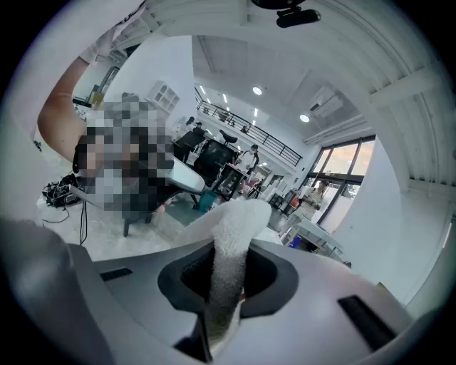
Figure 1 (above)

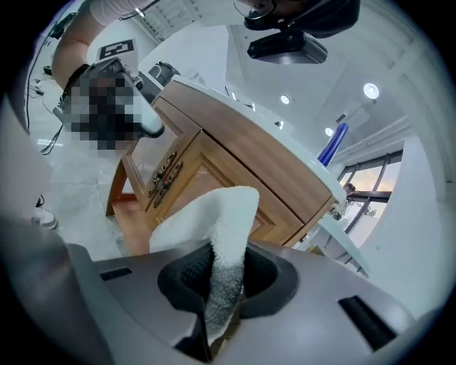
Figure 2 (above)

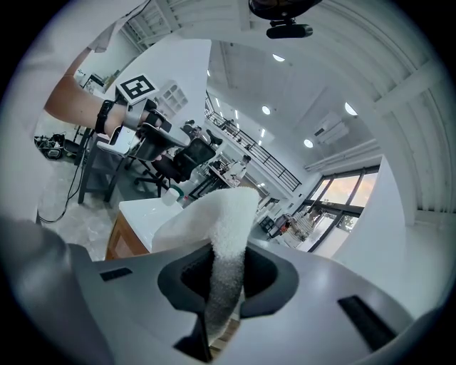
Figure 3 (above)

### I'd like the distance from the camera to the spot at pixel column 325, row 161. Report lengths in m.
4.2 metres.

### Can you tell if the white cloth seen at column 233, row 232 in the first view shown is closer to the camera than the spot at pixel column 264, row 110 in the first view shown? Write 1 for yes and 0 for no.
1

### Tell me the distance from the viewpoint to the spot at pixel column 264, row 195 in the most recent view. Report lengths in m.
6.3 metres.

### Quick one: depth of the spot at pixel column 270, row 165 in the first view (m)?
6.5 metres.

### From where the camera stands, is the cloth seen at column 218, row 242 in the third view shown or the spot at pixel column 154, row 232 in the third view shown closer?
The cloth seen at column 218, row 242 in the third view shown.

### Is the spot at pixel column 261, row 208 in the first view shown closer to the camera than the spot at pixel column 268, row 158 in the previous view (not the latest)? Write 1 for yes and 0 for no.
1

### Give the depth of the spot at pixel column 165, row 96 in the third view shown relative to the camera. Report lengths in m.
2.7 metres.

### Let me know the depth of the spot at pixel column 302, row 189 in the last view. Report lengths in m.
5.3 metres.

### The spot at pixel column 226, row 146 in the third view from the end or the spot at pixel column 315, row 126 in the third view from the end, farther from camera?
The spot at pixel column 315, row 126 in the third view from the end.

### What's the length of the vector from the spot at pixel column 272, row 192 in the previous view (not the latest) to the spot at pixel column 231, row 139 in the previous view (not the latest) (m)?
0.1 metres.

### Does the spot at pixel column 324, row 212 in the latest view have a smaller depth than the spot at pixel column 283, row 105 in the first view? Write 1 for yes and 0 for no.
1

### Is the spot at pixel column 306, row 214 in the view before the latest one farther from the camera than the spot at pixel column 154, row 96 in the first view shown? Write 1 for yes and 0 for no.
0

